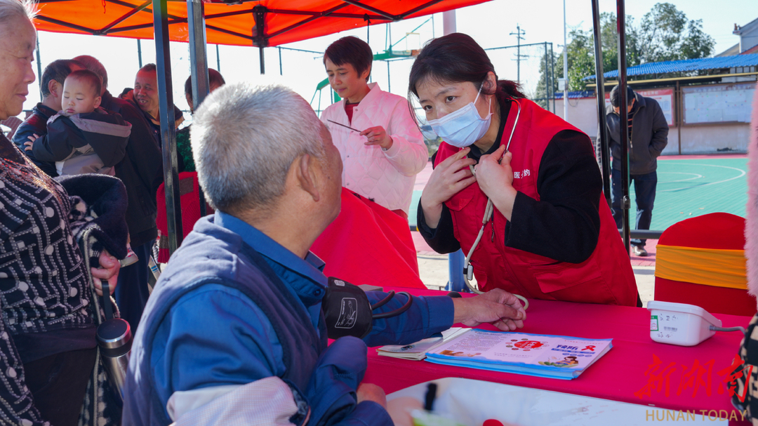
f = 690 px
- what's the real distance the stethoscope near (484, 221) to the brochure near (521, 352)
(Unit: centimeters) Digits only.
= 46
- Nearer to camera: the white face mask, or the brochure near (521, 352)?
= brochure
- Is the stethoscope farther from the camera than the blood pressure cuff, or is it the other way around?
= stethoscope
